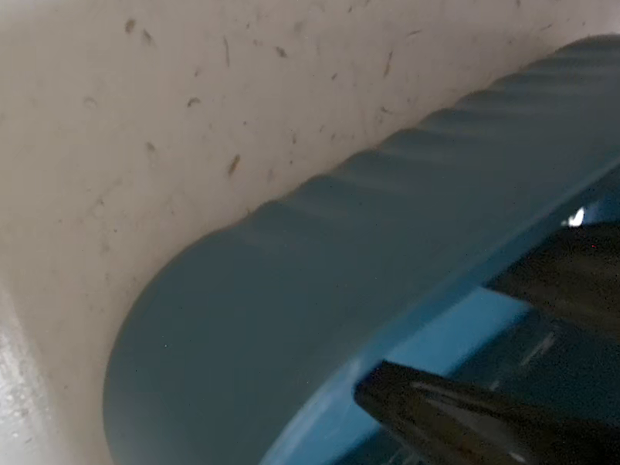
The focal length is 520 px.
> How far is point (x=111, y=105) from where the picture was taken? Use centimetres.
Around 10.1cm
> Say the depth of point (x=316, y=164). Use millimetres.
Around 147mm
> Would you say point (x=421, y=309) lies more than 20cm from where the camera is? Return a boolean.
False
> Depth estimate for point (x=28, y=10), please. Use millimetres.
Around 85mm
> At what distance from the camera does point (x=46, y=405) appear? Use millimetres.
Around 113mm
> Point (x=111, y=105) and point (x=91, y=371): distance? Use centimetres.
Around 6.1cm
